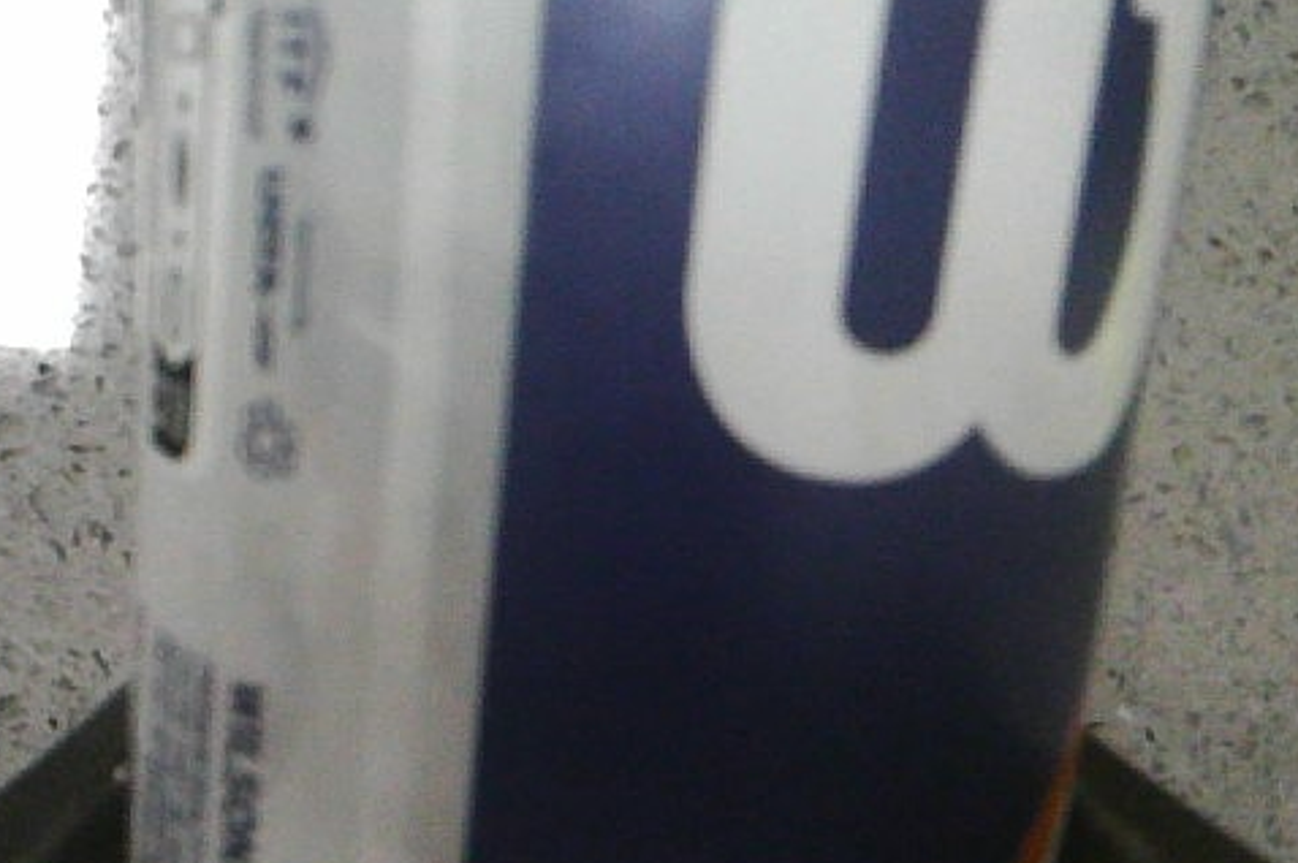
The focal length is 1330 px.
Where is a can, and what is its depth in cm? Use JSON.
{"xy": [661, 175], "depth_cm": 6.2}
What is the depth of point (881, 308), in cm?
6.6
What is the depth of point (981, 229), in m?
0.067
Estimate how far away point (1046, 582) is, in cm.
7.4
